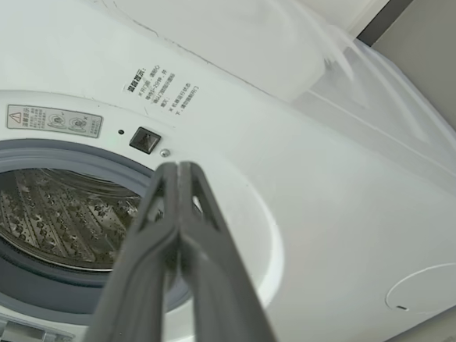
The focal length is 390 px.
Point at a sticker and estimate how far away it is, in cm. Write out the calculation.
Position in the image: (24, 115)
Endpoints: (7, 115), (101, 126)
Span in the image = √((101 - 7)² + (126 - 115)²) = 95 px
Physical span ≈ 8.1 cm
Depth = focal length · physical span / span in the image = 390 · 8.1 / 95 = 33.3 cm
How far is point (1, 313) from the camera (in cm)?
55.7
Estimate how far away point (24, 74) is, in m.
0.28
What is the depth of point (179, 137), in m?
0.34
